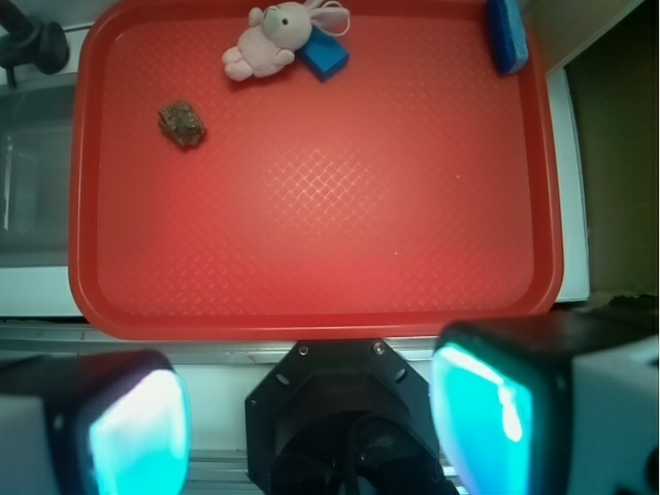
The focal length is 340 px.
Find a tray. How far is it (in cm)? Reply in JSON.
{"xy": [309, 268], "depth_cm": 28.4}
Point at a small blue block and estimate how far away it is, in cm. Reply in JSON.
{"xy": [326, 54], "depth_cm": 28.3}
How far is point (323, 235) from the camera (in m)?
0.29
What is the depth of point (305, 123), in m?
0.29
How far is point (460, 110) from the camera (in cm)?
29.9
